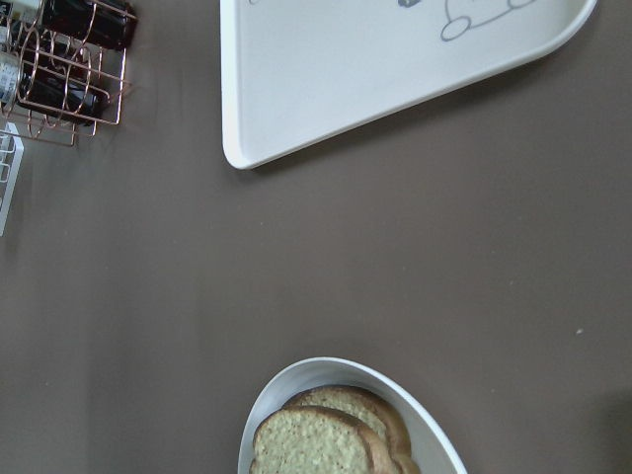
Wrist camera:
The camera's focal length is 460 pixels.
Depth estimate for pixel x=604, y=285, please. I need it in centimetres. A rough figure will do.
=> 22 centimetres
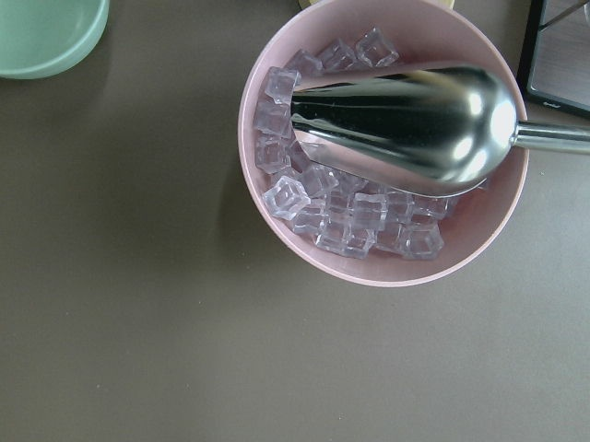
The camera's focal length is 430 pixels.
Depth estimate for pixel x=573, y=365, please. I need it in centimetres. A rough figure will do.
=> 40 centimetres
